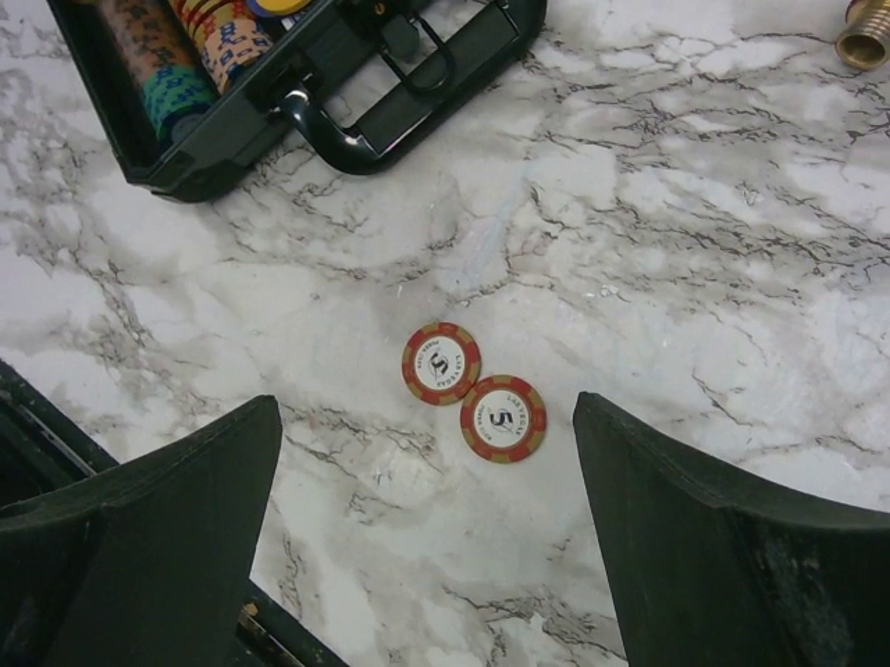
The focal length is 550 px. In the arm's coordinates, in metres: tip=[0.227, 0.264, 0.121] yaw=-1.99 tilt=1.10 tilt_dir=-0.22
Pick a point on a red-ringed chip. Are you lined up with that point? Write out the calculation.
Red-ringed chip: pixel (502, 410)
Where the gripper would land if lowered straight down: (520, 421)
Gap right in the picture ≈ -0.008 m
Gap up in the picture ≈ 0.005 m
Picture right, in the arm's axes = (cos(yaw), sin(yaw)) = (cos(-1.99), sin(-1.99)) = (-0.407, -0.913)
Picture up, in the arm's axes = (-sin(yaw), cos(yaw)) = (0.913, -0.407)
Move = gap right · picture right + gap up · picture up = -0.008 · (-0.407, -0.913) + 0.005 · (0.913, -0.407) = (0.008, 0.005) m
New position = tip + move = (0.227, 0.264) + (0.008, 0.005) = (0.235, 0.269) m
Length of the move = √(0.008² + 0.005²) = 0.009 m
Lined up (within 0.02 m)? 0.009 < 0.02, so yes
